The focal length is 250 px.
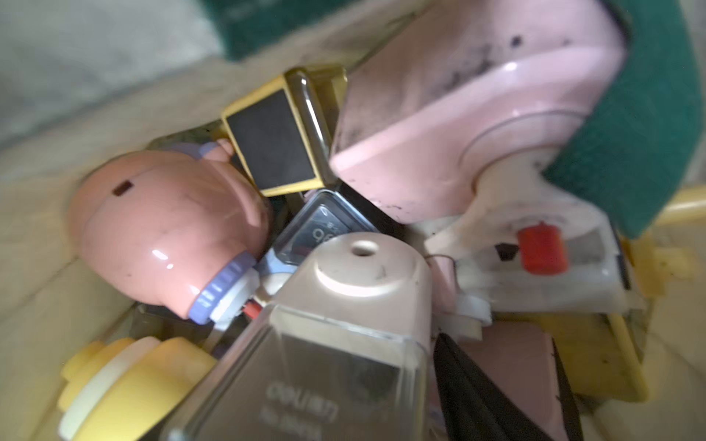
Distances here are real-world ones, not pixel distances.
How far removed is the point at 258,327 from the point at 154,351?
0.184 feet

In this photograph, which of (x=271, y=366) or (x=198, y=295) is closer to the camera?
(x=271, y=366)

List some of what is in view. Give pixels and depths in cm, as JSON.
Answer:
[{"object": "pencil sharpeners", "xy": [363, 275], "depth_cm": 8.0}]

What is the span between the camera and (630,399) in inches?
4.69

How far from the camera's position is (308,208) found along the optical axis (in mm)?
113

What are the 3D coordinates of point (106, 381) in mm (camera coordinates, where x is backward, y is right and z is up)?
(-85, -83, -53)

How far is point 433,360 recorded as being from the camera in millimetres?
91

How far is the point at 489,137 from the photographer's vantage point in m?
0.069

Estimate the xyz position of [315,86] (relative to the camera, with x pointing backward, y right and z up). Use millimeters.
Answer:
(-104, -13, 50)

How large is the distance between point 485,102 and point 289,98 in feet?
0.235

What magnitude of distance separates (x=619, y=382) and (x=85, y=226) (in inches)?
9.42

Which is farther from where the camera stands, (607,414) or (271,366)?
(607,414)

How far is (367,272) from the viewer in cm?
8.2

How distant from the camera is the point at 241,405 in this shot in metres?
0.055

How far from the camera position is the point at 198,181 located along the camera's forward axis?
10.3 centimetres

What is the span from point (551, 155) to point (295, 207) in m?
0.097

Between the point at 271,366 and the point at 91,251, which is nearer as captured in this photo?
the point at 271,366

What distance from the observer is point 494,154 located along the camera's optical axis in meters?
0.070
